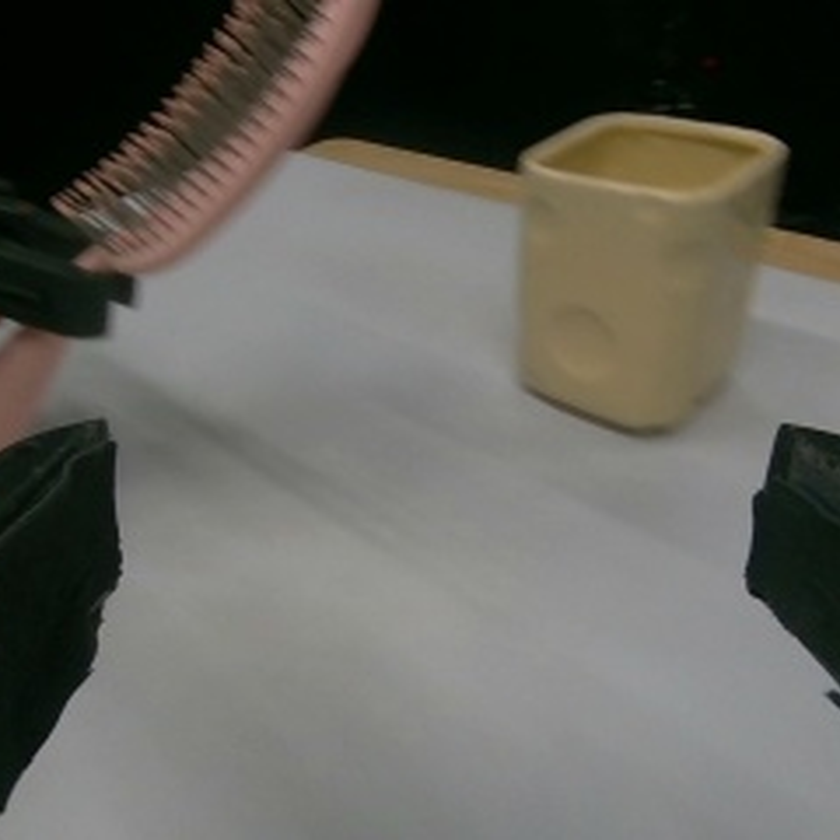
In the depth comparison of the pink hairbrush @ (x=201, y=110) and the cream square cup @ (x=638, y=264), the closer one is the pink hairbrush.
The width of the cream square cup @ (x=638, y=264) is 3.9 inches.
